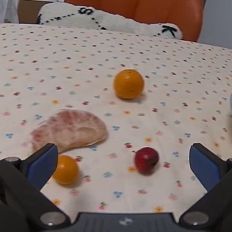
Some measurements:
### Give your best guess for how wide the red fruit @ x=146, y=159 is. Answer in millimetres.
23 millimetres

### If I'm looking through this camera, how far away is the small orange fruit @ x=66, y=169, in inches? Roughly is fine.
8 inches

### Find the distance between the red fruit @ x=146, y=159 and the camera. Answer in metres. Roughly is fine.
0.22 metres

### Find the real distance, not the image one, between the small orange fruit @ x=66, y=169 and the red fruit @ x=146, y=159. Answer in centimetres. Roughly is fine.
7 centimetres

